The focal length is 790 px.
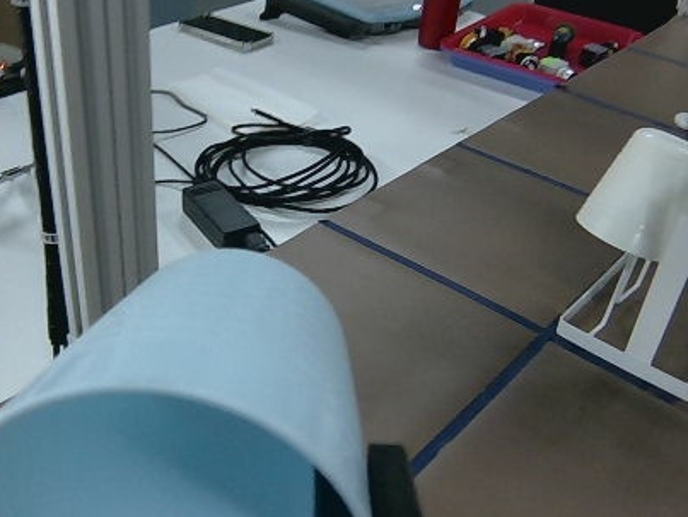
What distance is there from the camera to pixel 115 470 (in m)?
0.167

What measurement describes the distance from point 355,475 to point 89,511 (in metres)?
0.060

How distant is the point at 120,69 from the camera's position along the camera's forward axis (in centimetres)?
45.4

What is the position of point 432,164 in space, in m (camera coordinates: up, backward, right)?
(0.102, -0.855, 0.096)

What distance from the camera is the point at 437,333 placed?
2.051 feet

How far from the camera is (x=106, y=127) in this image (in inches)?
18.31

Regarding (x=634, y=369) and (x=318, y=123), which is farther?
(x=318, y=123)

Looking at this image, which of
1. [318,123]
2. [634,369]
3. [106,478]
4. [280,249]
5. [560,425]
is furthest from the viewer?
[318,123]

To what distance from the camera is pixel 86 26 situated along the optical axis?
427 mm

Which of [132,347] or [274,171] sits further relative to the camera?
[274,171]

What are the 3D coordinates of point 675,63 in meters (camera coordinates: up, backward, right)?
(0.280, -1.144, 0.475)

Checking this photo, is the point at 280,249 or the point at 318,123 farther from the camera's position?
the point at 318,123

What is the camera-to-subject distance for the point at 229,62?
1.285m

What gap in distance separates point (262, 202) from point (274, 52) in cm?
51.7

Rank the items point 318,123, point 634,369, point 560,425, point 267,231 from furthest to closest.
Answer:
point 318,123, point 267,231, point 634,369, point 560,425

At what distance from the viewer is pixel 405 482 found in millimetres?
144

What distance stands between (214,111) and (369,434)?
0.702 meters

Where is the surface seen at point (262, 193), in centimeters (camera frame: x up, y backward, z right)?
(7.6, -92.2, -9.6)

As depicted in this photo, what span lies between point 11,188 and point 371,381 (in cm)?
57.0

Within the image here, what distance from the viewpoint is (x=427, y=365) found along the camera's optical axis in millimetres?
593

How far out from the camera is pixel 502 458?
1.719ft

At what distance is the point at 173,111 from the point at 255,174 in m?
0.239

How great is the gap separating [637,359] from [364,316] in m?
0.205
